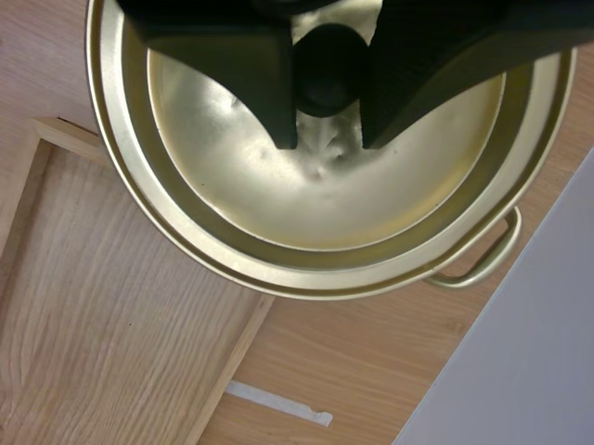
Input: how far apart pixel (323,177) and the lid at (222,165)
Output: 0.041 m
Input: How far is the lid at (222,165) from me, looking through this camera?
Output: 0.144 m
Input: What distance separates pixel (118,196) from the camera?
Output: 0.214 m
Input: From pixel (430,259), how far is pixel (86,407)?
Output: 0.255 m
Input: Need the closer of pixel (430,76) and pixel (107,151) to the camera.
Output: Pixel (430,76)
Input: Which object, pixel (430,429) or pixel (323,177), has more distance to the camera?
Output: Pixel (430,429)
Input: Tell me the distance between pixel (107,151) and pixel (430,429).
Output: 0.306 m
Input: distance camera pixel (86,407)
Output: 0.251 m
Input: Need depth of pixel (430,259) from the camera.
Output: 0.141 m
